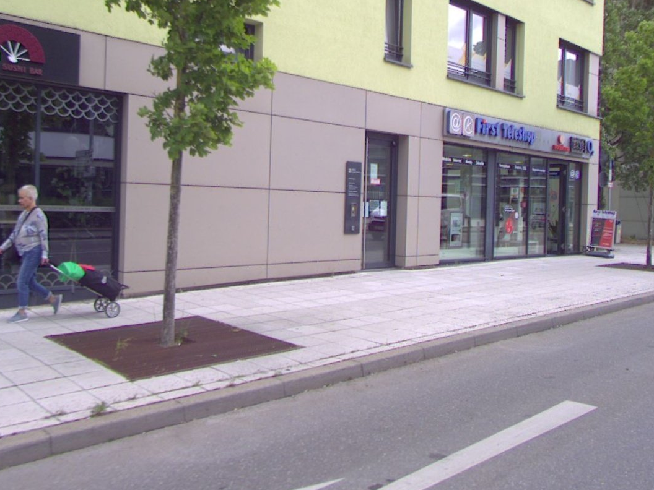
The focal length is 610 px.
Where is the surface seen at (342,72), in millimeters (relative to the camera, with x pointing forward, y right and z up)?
(11538, 290, 3136)

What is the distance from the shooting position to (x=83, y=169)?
942cm

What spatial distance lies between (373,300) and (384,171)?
19.2 ft

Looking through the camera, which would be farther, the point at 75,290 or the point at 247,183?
the point at 247,183

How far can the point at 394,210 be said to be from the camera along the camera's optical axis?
43.9ft

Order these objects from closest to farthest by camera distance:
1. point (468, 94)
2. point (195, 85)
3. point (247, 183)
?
point (195, 85) → point (247, 183) → point (468, 94)

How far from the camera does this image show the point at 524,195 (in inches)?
702

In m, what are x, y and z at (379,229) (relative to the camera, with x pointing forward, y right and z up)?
(14.71, 1.22, 0.36)

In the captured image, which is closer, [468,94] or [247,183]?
[247,183]

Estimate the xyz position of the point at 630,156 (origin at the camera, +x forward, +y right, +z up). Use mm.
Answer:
(28824, 13437, 3864)

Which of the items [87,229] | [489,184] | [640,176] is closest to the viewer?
[87,229]

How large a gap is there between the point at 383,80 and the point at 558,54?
25.5 feet

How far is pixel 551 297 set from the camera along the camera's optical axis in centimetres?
1052

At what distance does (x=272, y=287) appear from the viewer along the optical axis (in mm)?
10104

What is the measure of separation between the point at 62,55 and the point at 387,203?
7.55 metres

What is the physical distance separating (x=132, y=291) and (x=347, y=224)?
4.61 m

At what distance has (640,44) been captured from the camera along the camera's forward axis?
54.4ft

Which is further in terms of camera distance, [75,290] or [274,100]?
[274,100]

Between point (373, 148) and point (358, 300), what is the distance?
20.6 ft

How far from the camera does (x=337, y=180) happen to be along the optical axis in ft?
38.2

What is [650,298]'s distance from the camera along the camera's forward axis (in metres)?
11.4

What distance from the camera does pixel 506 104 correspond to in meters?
15.9

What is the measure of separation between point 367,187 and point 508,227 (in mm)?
5803
